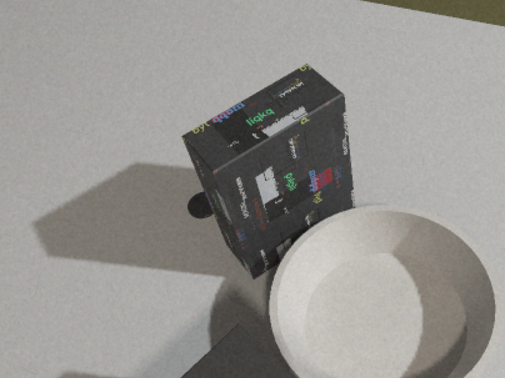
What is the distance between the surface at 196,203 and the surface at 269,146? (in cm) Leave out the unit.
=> 12
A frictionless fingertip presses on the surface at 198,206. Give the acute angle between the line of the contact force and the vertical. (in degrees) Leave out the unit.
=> 0
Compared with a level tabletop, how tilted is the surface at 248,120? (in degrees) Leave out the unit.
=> 0
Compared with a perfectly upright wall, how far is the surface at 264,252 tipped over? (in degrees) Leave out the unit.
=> 0
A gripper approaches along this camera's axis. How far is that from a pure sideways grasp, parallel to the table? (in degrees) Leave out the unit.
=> 50
